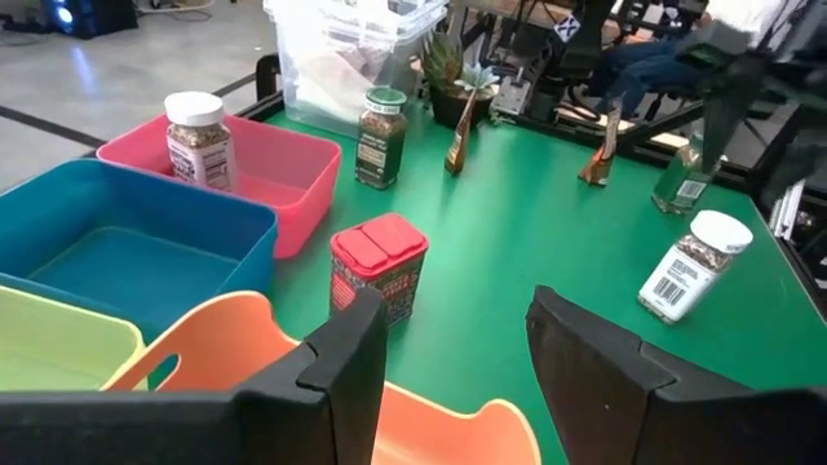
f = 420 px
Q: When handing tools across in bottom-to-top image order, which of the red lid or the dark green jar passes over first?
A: the red lid
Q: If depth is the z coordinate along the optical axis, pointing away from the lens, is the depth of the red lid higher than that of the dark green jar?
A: no
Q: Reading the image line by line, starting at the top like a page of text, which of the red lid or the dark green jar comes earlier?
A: the dark green jar
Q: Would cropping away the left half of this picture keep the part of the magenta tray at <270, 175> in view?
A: no
